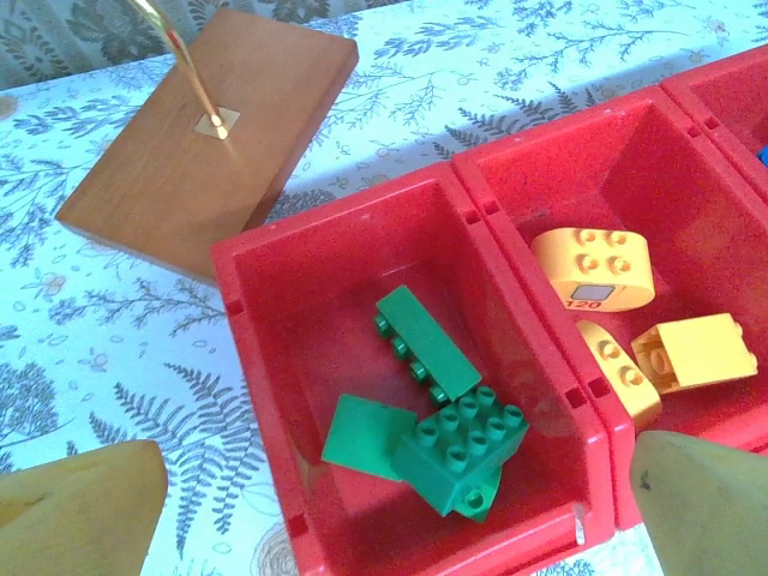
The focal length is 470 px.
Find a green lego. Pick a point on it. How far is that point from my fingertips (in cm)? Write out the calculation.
Where the fingertips would meet: at (397, 459), depth: about 9.4 cm
Green lego: at (423, 342), depth: about 23.5 cm
Forward = object depth - fingertip depth = 23.5 - 9.4 = 14.1 cm
Right of the fingertips: about 1.6 cm
Down from the fingertips: about -0.7 cm
Total distance = sqrt(forward^2 + right^2 + down^2) = sqrt(14.1^2 + 1.6^2 + (-0.7)^2) = 14.2 cm
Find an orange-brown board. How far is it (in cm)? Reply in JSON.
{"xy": [169, 191], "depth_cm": 30.0}
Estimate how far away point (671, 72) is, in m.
0.348
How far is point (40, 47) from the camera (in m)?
0.361
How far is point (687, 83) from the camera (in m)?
0.238
